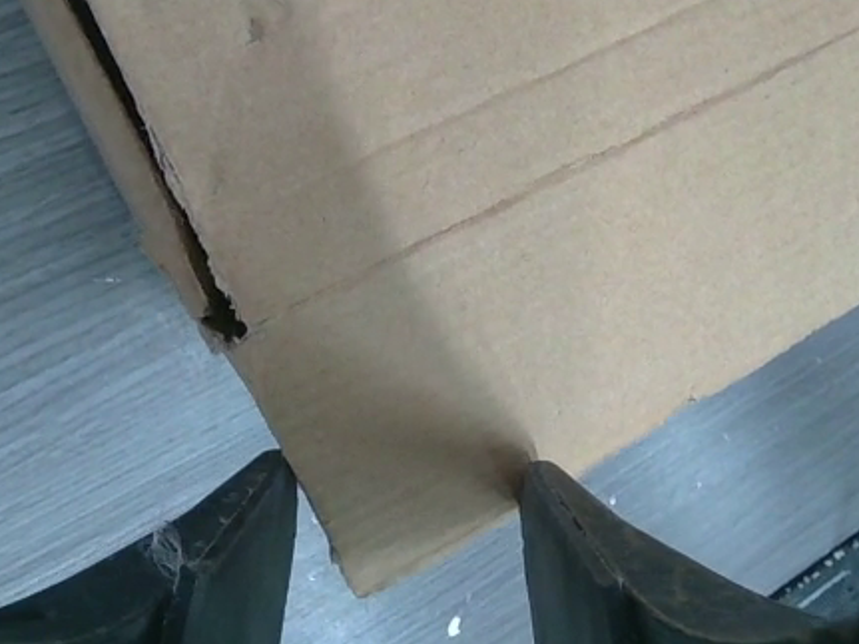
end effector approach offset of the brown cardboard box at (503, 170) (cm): 2.3
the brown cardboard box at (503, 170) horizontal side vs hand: right
